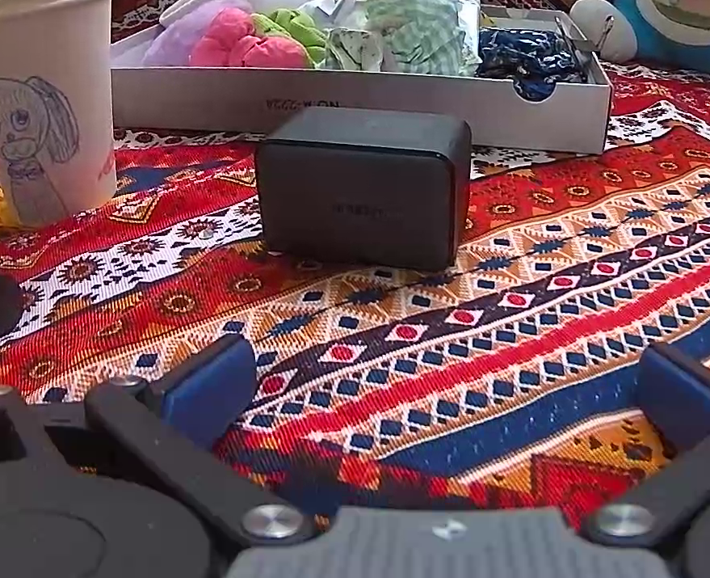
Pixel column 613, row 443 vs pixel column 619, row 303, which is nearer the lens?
pixel column 613, row 443

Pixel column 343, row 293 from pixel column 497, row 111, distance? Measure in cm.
13.0

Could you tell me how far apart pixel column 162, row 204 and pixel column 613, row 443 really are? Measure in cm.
19.3

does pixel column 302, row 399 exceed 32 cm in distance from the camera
No.

